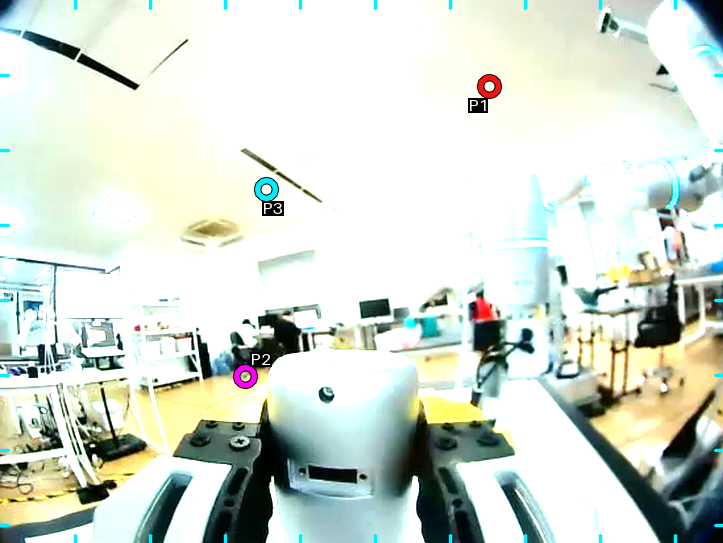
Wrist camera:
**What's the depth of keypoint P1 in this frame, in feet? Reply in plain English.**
Keypoint P1 sits 6.0 feet from the camera.

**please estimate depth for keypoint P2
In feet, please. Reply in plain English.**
From the viewpoint of this photo, keypoint P2 is 15.3 feet away.

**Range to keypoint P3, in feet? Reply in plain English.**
Looking through the camera, keypoint P3 is about 10.6 feet away.

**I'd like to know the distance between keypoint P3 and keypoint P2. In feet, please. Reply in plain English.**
A string stretched from keypoint P3 to keypoint P2 would measure 11.4 feet.

